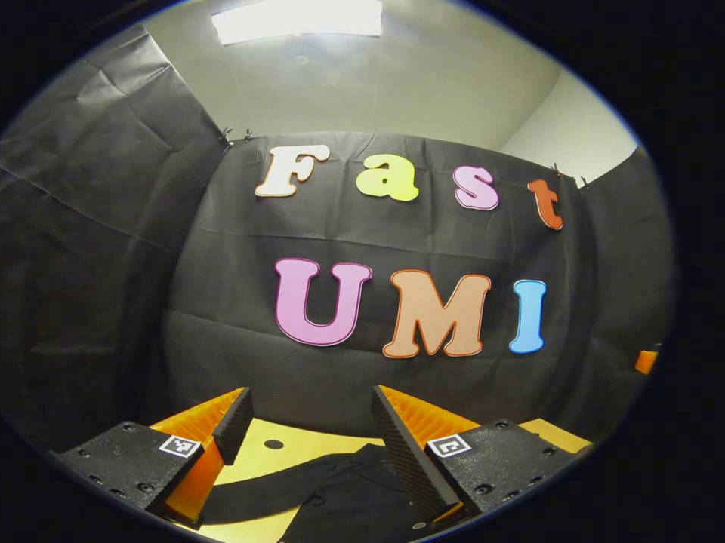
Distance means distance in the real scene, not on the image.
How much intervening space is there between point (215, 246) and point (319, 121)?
1.206m

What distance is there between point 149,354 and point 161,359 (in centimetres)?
6.8

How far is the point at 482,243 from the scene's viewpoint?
762mm

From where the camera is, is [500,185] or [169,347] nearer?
[169,347]

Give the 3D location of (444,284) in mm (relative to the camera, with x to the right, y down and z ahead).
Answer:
(257, 45, 715)

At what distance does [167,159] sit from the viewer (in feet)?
1.920

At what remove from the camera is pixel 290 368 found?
2.099ft

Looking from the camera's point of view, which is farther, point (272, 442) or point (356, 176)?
point (356, 176)

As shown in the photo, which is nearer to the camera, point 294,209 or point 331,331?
point 331,331

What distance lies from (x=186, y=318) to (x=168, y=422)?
80.8 cm

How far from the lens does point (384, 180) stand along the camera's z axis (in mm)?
895

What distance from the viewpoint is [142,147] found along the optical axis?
426mm

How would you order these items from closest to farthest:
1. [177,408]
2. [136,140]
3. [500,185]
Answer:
[136,140], [177,408], [500,185]

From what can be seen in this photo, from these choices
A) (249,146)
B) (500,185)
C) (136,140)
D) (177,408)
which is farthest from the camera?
(249,146)

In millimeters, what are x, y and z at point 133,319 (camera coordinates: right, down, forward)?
(-689, 172, 468)

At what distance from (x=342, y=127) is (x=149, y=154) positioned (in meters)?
1.229

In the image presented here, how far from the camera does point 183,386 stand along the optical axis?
0.569m

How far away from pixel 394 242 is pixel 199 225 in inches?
31.56

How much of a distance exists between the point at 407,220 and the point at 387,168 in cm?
30.4

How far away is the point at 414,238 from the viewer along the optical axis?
30.76 inches

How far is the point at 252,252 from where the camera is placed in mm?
793

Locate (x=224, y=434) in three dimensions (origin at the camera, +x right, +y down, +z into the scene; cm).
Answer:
(-5.9, 8.8, 7.3)

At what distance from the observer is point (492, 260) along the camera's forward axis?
0.737 metres
